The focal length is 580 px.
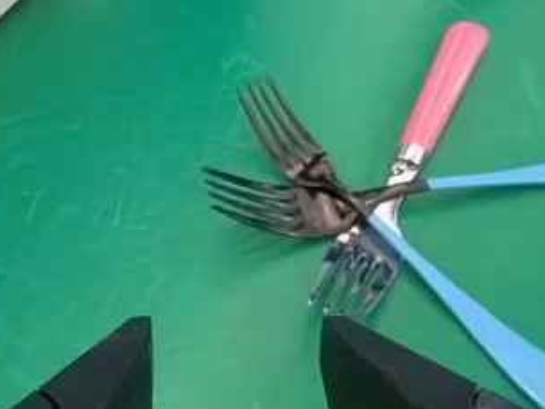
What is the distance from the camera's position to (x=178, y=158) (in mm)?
262

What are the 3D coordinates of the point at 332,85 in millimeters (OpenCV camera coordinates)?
(27, -57, 293)

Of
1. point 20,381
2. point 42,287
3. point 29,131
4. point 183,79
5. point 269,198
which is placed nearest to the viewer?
point 20,381

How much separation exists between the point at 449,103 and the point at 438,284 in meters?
0.093

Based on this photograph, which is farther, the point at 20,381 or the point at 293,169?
the point at 293,169

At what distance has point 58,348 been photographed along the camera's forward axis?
205mm

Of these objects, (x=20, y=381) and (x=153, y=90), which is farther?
(x=153, y=90)

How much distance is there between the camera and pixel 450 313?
0.733 feet

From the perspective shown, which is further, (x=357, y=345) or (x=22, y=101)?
(x=22, y=101)

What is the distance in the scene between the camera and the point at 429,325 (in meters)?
0.220

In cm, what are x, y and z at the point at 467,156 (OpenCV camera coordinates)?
(8.3, -2.0, 26.9)

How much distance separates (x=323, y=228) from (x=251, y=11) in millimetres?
147

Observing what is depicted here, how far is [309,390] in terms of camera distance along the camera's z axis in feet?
0.665

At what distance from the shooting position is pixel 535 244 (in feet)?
0.796

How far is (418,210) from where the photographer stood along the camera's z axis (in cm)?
25.0

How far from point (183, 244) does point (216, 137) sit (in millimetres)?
60

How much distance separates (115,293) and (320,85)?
14.4 centimetres

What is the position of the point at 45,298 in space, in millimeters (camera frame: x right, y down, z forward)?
(-89, 37, 217)

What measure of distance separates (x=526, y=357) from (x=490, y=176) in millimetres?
78

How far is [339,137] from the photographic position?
10.74 inches

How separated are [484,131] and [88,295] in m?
0.188

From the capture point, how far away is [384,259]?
23.2 centimetres

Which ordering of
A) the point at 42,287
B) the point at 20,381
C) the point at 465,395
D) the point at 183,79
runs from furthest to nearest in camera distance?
the point at 183,79 > the point at 42,287 > the point at 20,381 > the point at 465,395
